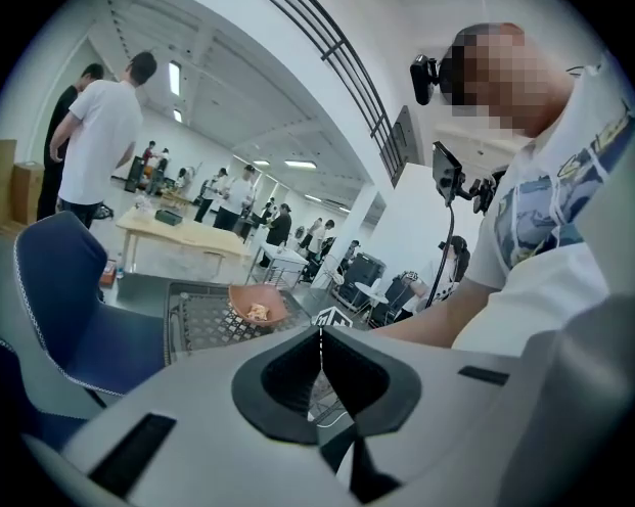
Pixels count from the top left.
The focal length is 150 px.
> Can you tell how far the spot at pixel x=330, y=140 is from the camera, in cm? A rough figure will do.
245 centimetres.
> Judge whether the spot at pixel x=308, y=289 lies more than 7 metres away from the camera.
No.
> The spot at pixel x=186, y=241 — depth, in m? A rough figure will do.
1.20 metres.
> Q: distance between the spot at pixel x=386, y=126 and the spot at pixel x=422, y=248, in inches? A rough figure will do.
102 inches.
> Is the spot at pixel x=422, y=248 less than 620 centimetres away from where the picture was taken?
Yes.
